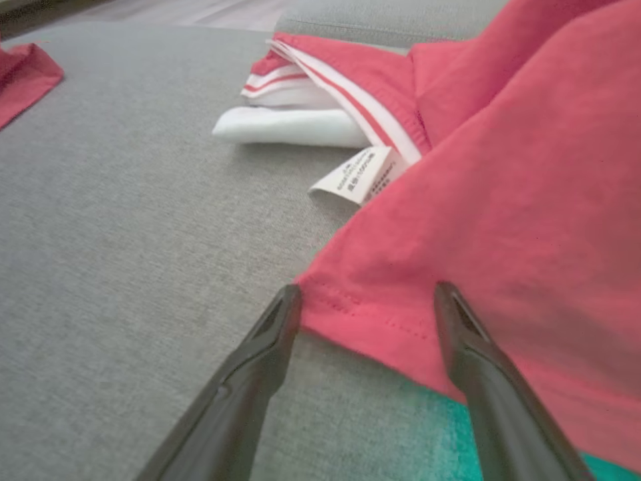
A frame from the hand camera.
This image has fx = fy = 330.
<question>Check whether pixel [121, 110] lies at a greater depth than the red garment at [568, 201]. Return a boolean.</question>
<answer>True</answer>
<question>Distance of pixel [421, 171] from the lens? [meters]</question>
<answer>0.103 m</answer>
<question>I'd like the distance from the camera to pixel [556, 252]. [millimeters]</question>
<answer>81 mm</answer>
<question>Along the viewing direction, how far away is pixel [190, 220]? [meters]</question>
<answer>0.145 m</answer>
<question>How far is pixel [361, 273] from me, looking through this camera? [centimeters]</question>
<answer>10.8 cm</answer>
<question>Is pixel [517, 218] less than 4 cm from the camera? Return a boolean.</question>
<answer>False</answer>
